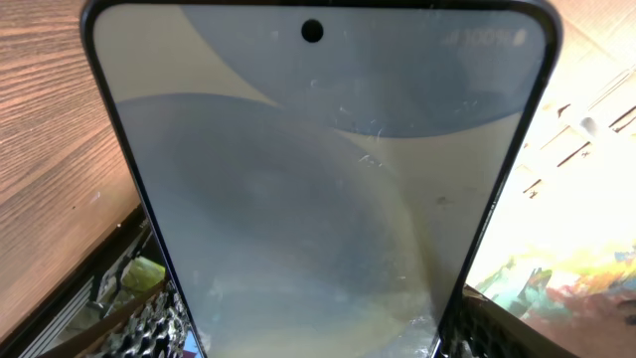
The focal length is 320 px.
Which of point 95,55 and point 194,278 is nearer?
point 95,55

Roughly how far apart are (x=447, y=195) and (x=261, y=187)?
1.56 inches

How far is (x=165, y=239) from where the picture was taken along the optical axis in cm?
7.8

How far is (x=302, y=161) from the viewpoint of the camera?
6.6 cm

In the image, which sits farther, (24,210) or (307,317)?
(24,210)

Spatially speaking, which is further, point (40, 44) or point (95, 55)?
point (40, 44)

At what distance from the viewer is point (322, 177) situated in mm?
68

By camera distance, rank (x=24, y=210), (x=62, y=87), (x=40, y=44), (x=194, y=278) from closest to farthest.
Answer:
(x=194, y=278) < (x=40, y=44) < (x=62, y=87) < (x=24, y=210)

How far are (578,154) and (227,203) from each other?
3.591 ft

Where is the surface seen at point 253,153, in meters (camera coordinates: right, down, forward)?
(-0.013, -0.005, 0.066)

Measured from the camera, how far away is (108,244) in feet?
1.29

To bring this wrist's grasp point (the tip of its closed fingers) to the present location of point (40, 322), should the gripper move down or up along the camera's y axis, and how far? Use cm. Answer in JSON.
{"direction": "down", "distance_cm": 10.7}

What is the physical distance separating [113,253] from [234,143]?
41.1 cm

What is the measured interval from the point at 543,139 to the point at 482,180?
1.00 m

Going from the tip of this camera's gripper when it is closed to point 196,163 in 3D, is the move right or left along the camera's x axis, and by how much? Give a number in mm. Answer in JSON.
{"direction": "left", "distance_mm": 25}

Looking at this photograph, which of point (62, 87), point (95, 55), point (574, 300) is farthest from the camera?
point (574, 300)

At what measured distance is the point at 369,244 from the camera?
7.7 cm

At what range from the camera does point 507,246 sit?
1.10 meters

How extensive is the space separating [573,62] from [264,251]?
0.97 meters

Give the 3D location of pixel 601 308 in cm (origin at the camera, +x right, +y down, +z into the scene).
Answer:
(106.7, 48.6, 120.7)

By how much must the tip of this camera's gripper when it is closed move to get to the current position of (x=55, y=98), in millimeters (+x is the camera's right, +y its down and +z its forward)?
(-151, -80, 89)

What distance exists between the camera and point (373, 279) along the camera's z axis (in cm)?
8.3

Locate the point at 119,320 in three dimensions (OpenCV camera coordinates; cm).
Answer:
(-4.1, 2.9, 6.5)

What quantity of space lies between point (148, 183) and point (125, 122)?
1.4cm

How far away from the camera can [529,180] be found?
948 mm

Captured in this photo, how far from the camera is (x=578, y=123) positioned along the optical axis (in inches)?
32.84

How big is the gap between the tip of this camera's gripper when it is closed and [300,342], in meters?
0.02
